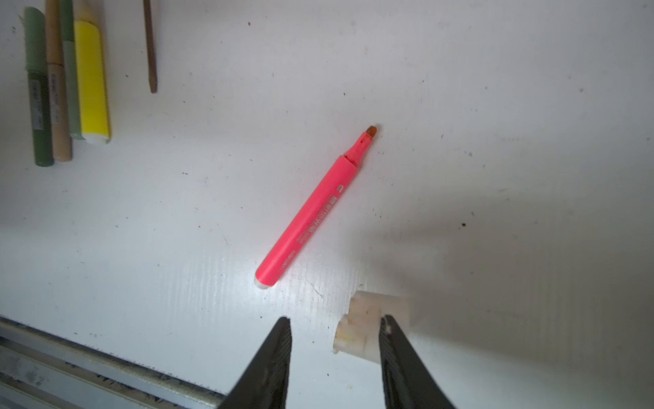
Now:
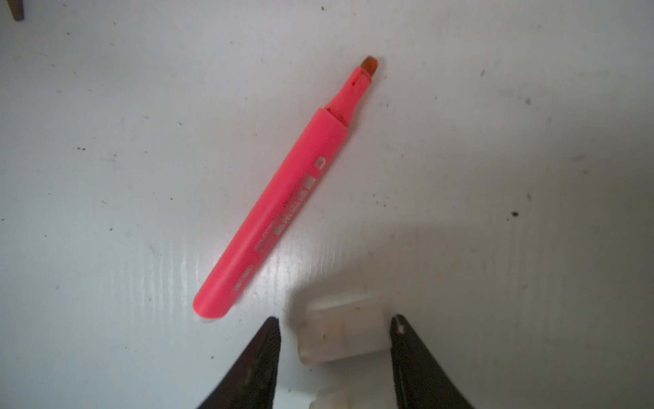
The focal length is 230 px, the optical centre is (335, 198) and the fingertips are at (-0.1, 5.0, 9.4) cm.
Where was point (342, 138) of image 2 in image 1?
[354, 173]
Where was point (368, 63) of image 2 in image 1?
[370, 130]
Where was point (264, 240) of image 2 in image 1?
[302, 235]
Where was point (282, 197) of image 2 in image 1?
[315, 208]
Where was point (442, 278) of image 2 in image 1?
[418, 266]
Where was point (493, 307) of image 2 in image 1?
[451, 286]
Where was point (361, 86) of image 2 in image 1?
[366, 143]
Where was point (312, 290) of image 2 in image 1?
[331, 271]
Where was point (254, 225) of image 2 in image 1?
[297, 226]
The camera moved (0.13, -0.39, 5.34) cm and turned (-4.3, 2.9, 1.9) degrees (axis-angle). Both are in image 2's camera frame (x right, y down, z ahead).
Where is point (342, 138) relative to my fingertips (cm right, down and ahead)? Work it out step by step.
In image 1: (354, 173)
Lens distortion: small
With the camera's turn undone = (354, 173) rotated by (4.3, -2.9, -1.9) degrees = (341, 155)
Shift in y = 155 - 138 = 17 px
Pixels from centre = 155 - 198 = -43 px
Depth = (focal length · move down - pixels from centre · move ahead) / shift = (230 · (-0.39) - (-43) · 5.34) / 17 = (-89.7 - (-229.62)) / 17 = 139.92 / 17 = 8.2 cm
Right of the camera ≈ 0.3 cm
Down from the camera ≈ -2.0 cm
Offset = (right, down, depth) - fingertips = (0.3, -2.0, 8.2) - (-0.1, 5.0, 9.4) = (0.4, -7.0, -1.2) cm
Is that point where the fingertips would close? no
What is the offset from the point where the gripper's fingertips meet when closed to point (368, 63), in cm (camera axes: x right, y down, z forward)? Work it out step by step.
In image 1: (370, 130)
Lens distortion: small
With the camera's turn undone = (370, 130) rotated by (4.3, -2.9, -1.9) degrees = (356, 110)
Shift in y = 110 - 63 = 47 px
Pixels from centre = 110 - 198 = -88 px
Depth = (focal length · move down - pixels from centre · move ahead) / shift = (230 · (-0.39) - (-88) · 5.34) / 47 = (-89.7 - (-469.92)) / 47 = 380.22 / 47 = 8.1 cm
Right of the camera ≈ 1.2 cm
Down from the camera ≈ -4.5 cm
Offset = (right, down, depth) - fingertips = (1.2, -4.5, 8.1) - (-0.1, 5.0, 9.4) = (1.3, -9.5, -1.3) cm
Is that point where the fingertips would close? no
